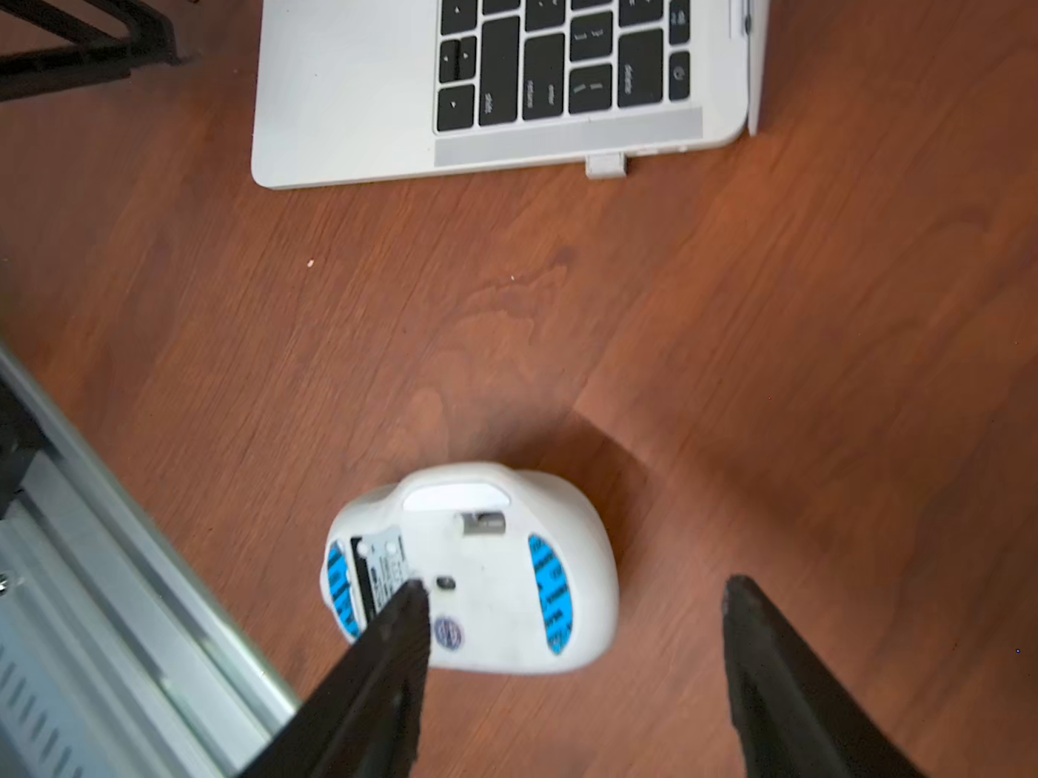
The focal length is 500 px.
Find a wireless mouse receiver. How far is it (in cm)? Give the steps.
Pixel: (494, 532)
Endpoints: (461, 669), (482, 462)
Span in pixels = sqrt((482 - 461)**2 + (669 - 462)**2) = 208 px
Actual span ~ 6.4 cm
Distance = focal length * actual span / span in pixels = 500 * 6.4 / 208 = 15.4 cm
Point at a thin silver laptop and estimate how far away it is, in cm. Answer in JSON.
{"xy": [484, 29], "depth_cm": 20.4}
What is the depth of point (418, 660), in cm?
8.5
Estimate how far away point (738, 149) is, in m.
0.179
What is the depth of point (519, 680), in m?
0.185
